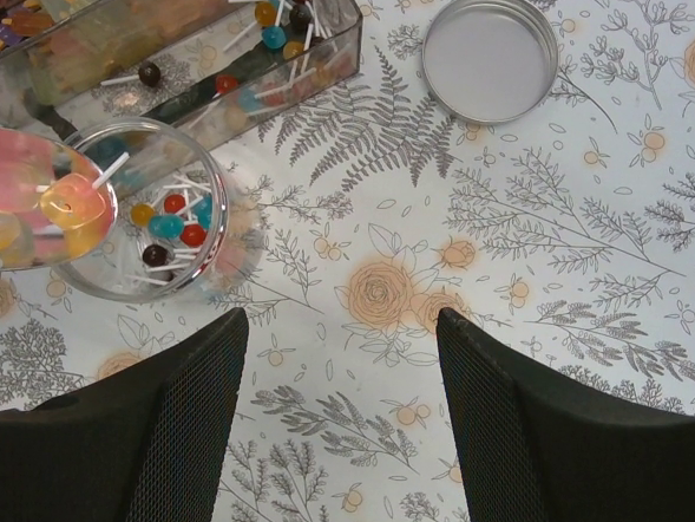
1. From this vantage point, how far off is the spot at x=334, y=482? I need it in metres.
0.287
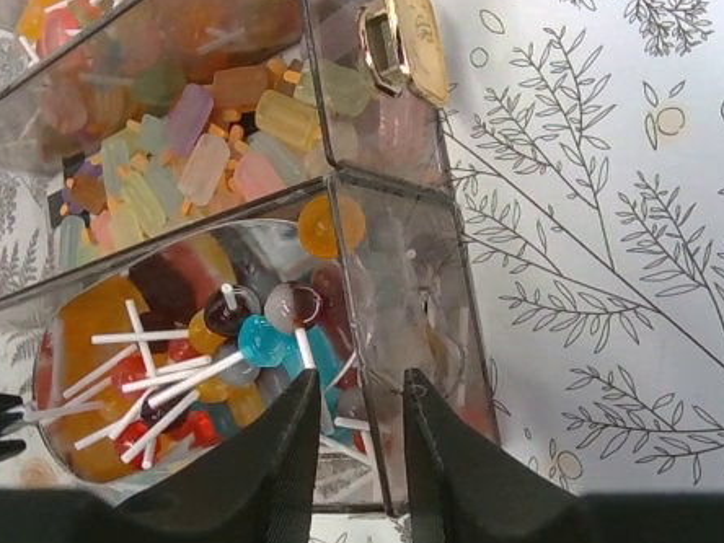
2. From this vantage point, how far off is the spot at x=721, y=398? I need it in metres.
0.162
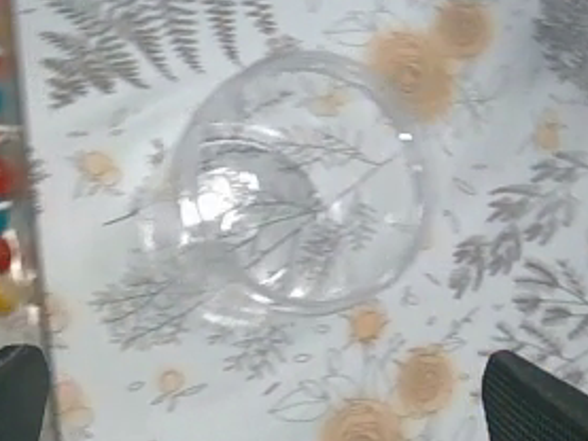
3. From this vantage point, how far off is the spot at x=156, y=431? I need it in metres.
0.326
